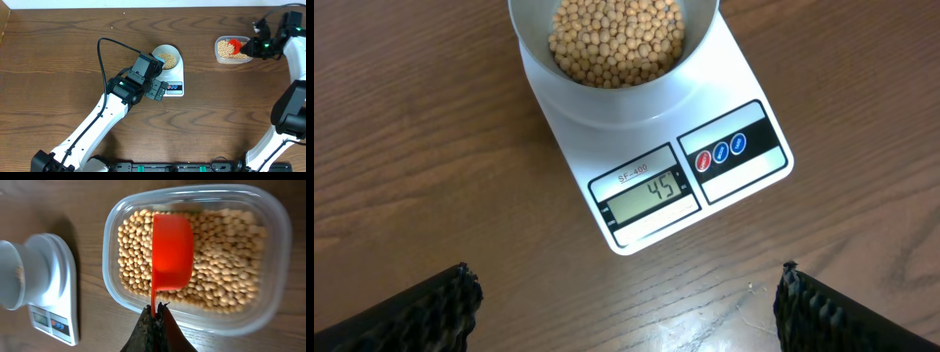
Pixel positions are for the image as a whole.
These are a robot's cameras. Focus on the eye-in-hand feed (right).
What is the two-direction offset between the gripper axis and the pale blue-grey round bowl at (617, 51) (centimeters)? A rough figure will do.
1 left; 5 up
Can you confirm the jaws are lined up with the white rectangular digital scale at (607, 147) to within 4.5 cm?
yes
Are my fingertips within 7 cm of the display at (650, 191)?
no
